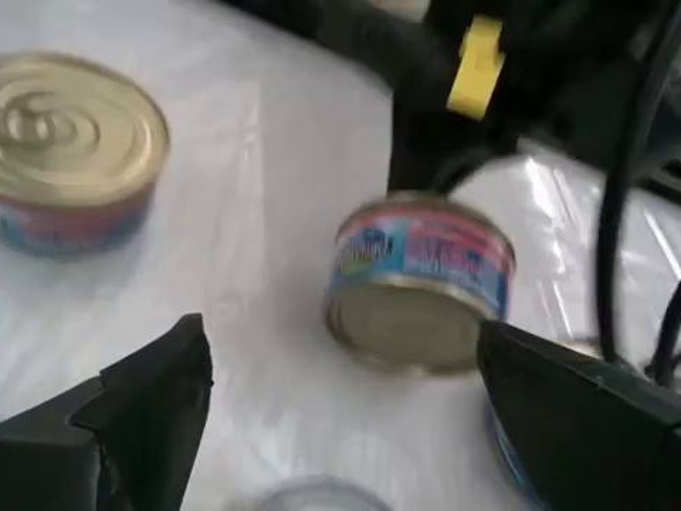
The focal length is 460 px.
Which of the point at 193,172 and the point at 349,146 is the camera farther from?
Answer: The point at 349,146
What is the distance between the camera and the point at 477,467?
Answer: About 0.234m
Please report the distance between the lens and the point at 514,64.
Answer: About 0.191m
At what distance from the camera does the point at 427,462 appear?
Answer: About 0.224m
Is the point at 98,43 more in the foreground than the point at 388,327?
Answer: No
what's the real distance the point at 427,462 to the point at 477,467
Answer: About 0.029m
